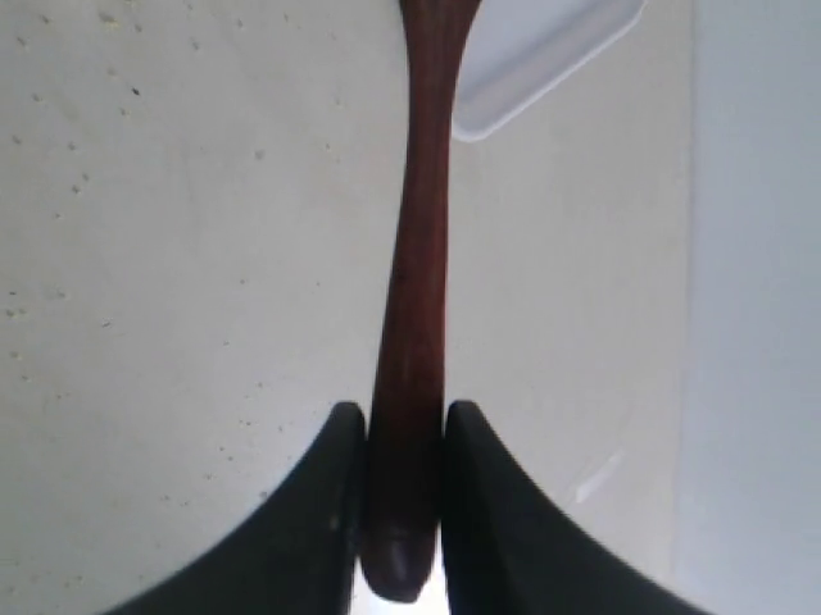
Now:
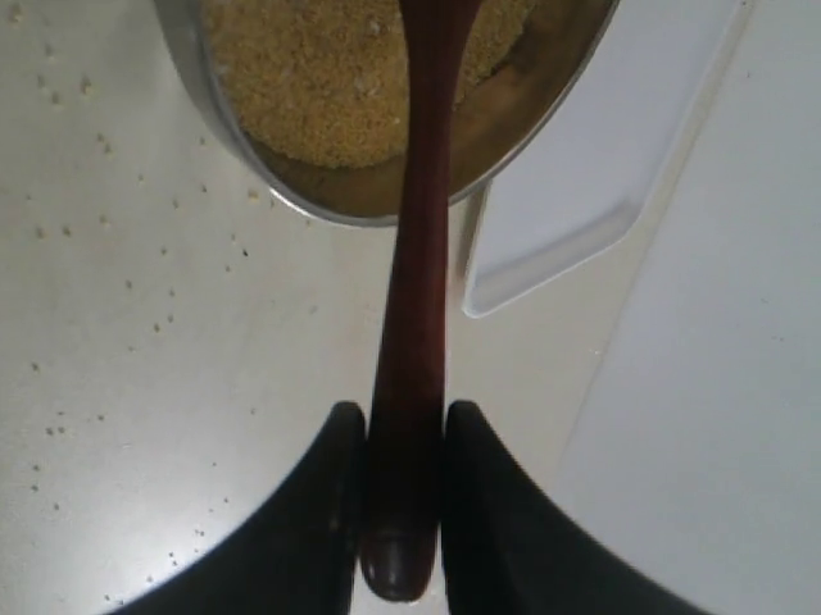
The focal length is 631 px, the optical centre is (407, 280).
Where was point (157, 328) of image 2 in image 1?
[75, 190]
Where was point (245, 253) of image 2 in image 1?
[135, 90]
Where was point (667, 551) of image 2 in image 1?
out of view
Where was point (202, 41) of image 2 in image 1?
out of view
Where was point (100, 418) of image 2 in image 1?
[65, 298]
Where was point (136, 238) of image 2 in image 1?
out of view
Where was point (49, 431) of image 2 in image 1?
[13, 315]
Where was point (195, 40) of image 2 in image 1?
out of view
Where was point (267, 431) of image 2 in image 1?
[276, 303]
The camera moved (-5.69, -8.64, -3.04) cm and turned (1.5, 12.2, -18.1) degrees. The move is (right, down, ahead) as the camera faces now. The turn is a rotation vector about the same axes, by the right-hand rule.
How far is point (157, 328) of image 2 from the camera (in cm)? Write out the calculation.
Same point in image 1: (75, 190)
Lens distortion: small
Corrected for the turn = (75, 190) rotated by (-1.5, -12.2, 18.1) degrees = (-65, 60)
Shift in y = 60 - 328 = -268 px
Pixels from centre = 60 - 280 = -220 px
Depth = (focal length * move down - pixels from centre * move ahead) / shift = (631 * (-8.64) - (-220) * (-3.04)) / (-268) = (-5451.84 - 668.8) / (-268) = -6120.64 / (-268) = 22.8 cm
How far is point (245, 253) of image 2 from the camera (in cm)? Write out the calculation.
Same point in image 1: (135, 90)
Lens distortion: small
Corrected for the turn = (135, 90) rotated by (-1.5, -12.2, 18.1) degrees = (45, -18)
Shift in y = -18 - 253 = -271 px
Pixels from centre = -18 - 280 = -298 px
Depth = (focal length * move down - pixels from centre * move ahead) / shift = (631 * (-8.64) - (-298) * (-3.04)) / (-271) = (-5451.84 - 905.92) / (-271) = -6357.76 / (-271) = 23.5 cm
